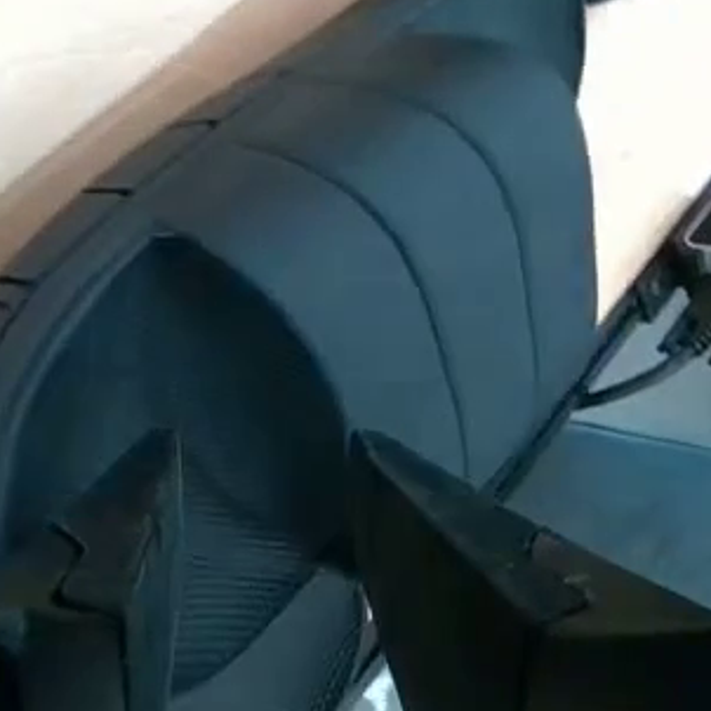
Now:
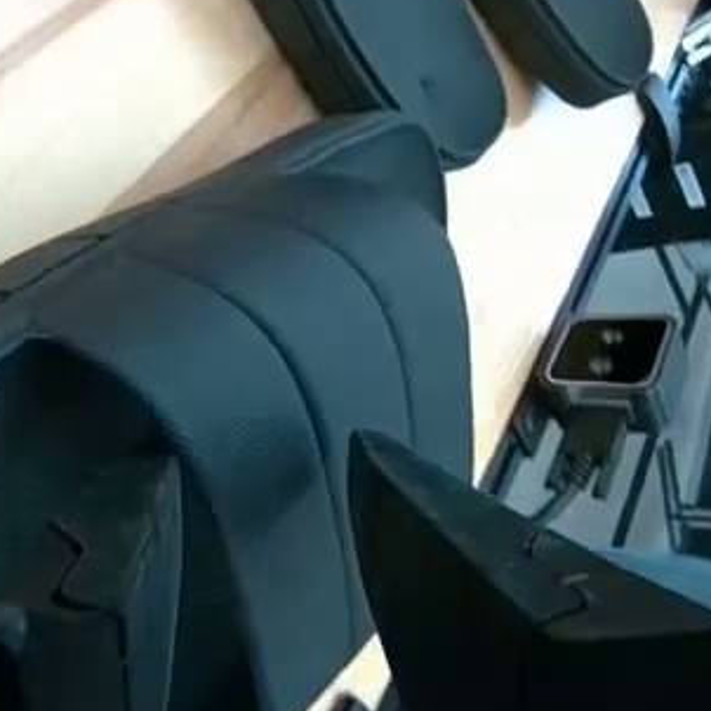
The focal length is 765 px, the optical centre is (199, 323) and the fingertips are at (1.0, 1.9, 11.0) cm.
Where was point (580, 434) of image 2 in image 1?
[708, 302]
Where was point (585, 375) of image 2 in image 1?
out of view
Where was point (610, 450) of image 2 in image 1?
out of view
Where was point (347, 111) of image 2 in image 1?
out of view
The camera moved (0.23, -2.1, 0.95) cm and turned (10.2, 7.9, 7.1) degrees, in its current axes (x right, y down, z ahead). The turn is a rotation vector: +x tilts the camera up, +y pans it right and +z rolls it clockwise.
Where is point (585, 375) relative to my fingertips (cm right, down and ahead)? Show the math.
In image 1: out of view, so can't triangulate
Estimated depth: about 31.6 cm
Right of the camera: about 16.1 cm
Down from the camera: about 2.2 cm
Offset = (right, down, depth) - fingertips = (16.1, 2.2, 31.6) - (1.0, 1.9, 11.0) = (15.1, 0.3, 20.6) cm
Between the fingers? no
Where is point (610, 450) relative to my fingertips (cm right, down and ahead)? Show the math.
In image 1: out of view, so can't triangulate
Estimated depth: about 29.8 cm
Right of the camera: about 16.2 cm
Down from the camera: about 5.0 cm
Offset = (right, down, depth) - fingertips = (16.2, 5.0, 29.8) - (1.0, 1.9, 11.0) = (15.2, 3.1, 18.8) cm
Between the fingers? no
